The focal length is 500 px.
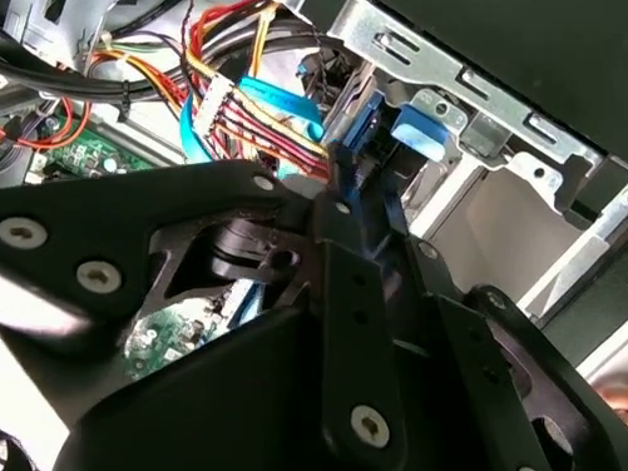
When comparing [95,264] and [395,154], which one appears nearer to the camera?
[95,264]

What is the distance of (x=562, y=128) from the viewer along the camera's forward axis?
0.132 m

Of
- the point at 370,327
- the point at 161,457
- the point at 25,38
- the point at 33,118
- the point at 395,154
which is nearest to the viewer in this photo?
the point at 161,457

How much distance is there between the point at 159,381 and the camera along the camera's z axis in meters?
0.067

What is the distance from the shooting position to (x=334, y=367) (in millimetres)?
71

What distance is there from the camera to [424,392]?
0.280 ft

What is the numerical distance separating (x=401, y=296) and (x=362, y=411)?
0.172ft

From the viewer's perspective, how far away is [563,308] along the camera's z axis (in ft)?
0.496

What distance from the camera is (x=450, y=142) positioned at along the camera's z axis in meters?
0.148

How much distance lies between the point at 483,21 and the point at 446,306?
7.0cm

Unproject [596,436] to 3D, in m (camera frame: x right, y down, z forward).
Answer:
(0.052, 0.037, 0.092)

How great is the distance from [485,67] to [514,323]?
0.063m

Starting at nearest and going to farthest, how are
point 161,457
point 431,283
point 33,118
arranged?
point 161,457, point 431,283, point 33,118

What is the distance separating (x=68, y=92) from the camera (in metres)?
0.236

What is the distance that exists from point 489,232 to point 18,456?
35.1cm

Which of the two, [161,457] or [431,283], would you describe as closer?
[161,457]

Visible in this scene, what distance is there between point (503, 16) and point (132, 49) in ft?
0.740

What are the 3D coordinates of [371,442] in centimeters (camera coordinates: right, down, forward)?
(0.7, 2.6, 6.3)

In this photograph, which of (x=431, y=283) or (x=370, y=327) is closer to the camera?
(x=370, y=327)

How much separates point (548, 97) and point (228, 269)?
0.090 m

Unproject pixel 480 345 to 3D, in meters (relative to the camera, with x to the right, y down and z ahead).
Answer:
(0.031, 0.020, 0.092)

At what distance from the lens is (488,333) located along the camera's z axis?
0.319 ft

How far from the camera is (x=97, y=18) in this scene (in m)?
0.235
